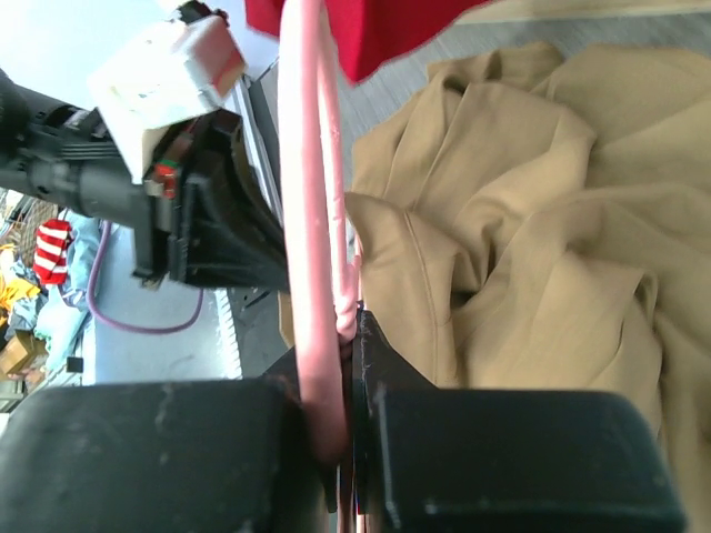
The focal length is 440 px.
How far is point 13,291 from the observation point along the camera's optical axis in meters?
2.83

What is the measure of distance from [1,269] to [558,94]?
11.946ft

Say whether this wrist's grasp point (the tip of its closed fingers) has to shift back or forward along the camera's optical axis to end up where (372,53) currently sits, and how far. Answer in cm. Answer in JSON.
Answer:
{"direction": "forward", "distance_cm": 2.9}

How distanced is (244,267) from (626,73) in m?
0.30

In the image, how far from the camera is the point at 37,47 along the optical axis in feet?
1.93

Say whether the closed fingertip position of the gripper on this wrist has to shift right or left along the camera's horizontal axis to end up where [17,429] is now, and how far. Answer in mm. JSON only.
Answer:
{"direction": "left", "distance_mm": 23}

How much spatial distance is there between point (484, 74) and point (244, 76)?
47.6cm

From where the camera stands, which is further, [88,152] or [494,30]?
[494,30]

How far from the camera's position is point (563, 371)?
21.9cm

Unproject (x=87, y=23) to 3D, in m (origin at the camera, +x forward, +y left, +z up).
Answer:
(0.582, 0.365, 0.328)

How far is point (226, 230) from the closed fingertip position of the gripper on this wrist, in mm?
127

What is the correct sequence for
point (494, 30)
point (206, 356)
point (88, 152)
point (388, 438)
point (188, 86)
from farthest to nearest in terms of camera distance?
point (206, 356) → point (494, 30) → point (88, 152) → point (188, 86) → point (388, 438)

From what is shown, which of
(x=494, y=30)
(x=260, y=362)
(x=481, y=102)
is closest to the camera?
(x=481, y=102)

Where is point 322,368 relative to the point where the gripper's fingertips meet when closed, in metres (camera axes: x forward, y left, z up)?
(-0.076, 0.003, 0.001)

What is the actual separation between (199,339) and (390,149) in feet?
1.20

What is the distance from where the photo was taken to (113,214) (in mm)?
237

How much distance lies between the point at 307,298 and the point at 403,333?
0.733 ft

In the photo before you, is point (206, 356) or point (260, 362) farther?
point (206, 356)

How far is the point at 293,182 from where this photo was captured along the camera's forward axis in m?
0.07

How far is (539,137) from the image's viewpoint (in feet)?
1.01

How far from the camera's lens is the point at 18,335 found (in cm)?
280.6

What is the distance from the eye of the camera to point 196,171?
216mm

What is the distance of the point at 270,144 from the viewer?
0.60 m

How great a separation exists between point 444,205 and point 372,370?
0.26m

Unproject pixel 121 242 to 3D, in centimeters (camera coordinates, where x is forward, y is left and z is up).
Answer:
(80.0, 43.6, 4.3)

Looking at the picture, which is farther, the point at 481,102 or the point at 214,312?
the point at 214,312

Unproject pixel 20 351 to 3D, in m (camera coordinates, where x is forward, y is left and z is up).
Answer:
(2.770, 2.167, -0.550)
